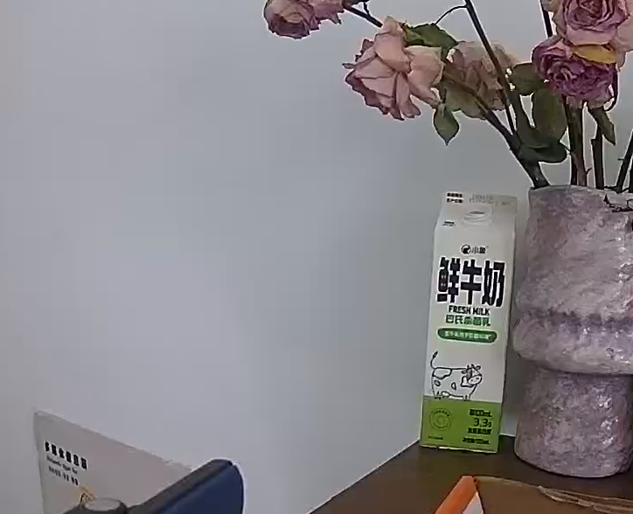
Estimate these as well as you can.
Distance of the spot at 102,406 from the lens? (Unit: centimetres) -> 98.7 centimetres
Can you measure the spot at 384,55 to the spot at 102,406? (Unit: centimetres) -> 75.9 centimetres
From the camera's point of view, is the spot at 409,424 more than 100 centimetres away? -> No
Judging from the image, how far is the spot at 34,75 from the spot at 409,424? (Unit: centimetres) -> 89.6 centimetres
